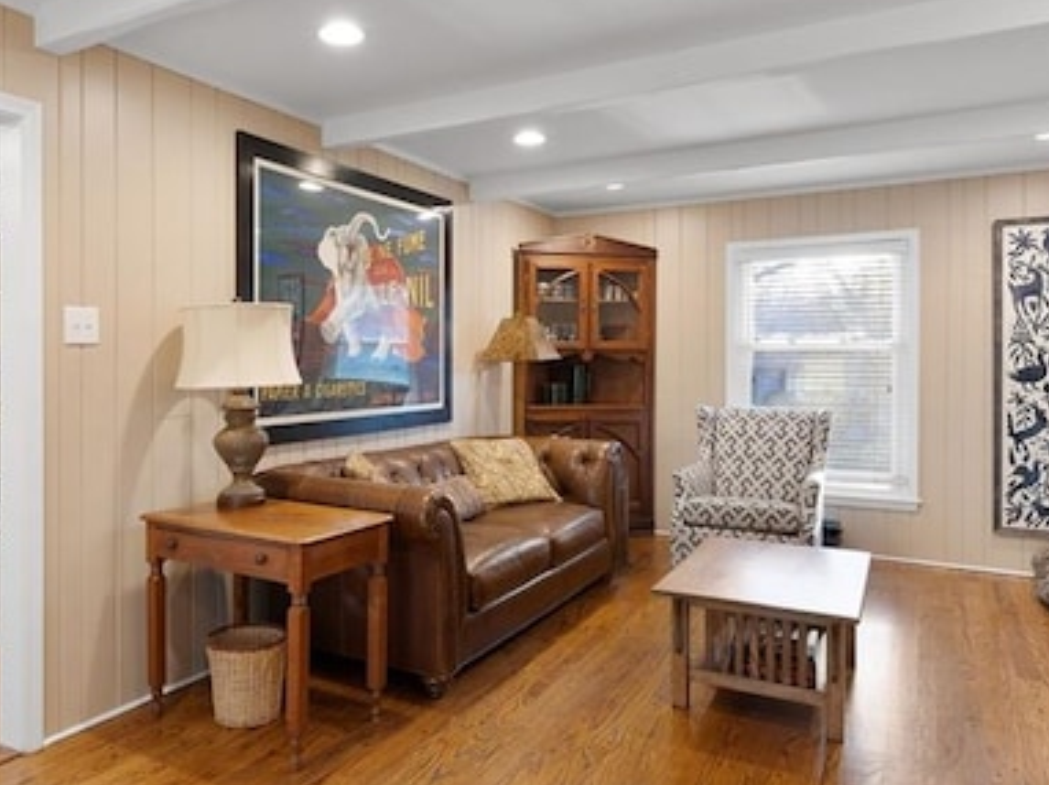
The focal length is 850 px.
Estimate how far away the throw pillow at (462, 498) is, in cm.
416.0
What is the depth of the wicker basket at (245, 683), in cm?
288.9
